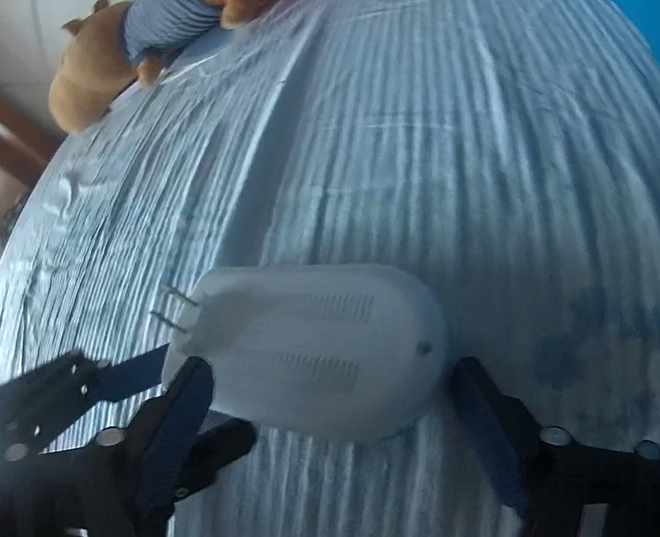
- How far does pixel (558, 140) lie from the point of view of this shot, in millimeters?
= 136
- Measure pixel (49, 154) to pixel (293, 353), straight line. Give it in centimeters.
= 108.0
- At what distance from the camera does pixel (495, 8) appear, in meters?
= 0.194
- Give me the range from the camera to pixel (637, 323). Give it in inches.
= 3.7
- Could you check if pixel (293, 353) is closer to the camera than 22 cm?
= yes
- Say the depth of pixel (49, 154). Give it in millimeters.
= 773
